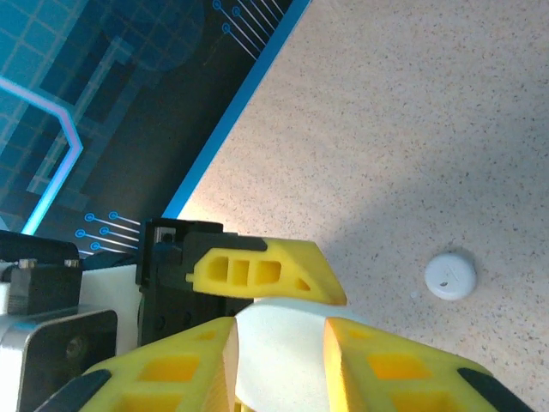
- Guess how far the spot at [183, 265] is from the lens. Roughly is fine. Tell me briefly.
- 15 centimeters or so.
- What's the camera depth reading for the spot at [133, 289]? Roughly is fine. Tell me briefly.
- About 17 centimeters.
- Is distance camera to the spot at [388, 294] smaller than 50 centimeters? True or false?
- True.
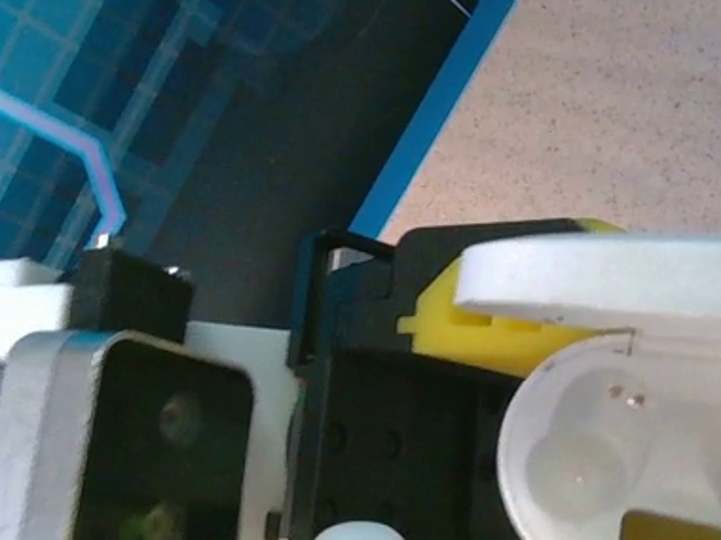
- Guess how far the spot at [105, 427] is from the lens. Roughly is fine. Tell me briefly.
- 11 centimeters or so.
- What's the camera depth reading for the spot at [4, 514]? Roughly is fine. Tell me briefly.
- About 11 centimeters.
- Is distance camera to the spot at [448, 497] smaller than 13 centimeters? True or false?
- False.
